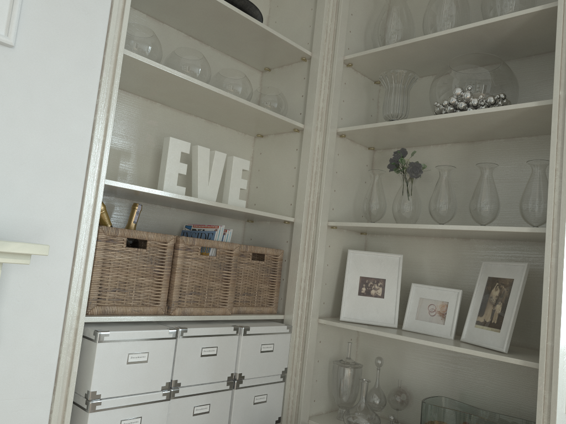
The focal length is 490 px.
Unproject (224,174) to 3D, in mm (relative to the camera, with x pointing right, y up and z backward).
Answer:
(-267, 172, -2225)

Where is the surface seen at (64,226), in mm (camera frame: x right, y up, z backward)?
(-593, -38, -1333)

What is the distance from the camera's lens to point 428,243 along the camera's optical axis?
2112 mm

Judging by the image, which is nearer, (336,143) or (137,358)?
(137,358)

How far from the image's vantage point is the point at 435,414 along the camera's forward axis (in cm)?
173

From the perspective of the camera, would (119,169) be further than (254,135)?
No

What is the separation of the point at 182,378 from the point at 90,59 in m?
1.02

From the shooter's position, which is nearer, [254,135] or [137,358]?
[137,358]

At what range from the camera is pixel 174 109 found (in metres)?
2.03

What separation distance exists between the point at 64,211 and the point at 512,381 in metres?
1.64

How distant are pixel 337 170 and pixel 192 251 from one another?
2.57ft

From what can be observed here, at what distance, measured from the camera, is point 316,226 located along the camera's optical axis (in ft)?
6.77

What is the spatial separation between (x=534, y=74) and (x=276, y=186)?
113cm

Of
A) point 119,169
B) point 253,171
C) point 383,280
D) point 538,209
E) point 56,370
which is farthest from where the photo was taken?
point 253,171

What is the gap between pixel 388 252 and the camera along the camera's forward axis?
2.24 meters

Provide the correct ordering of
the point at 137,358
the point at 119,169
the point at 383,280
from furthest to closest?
the point at 383,280, the point at 119,169, the point at 137,358

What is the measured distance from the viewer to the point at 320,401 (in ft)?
6.86

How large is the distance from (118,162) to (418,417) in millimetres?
1584

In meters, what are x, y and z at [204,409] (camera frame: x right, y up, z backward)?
(-0.26, -0.67, -1.65)

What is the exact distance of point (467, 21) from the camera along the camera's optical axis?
77.9 inches

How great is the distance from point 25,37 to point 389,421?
1.93 m

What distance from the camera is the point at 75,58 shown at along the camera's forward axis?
1.35 meters

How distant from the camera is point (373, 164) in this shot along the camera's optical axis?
2.37 meters
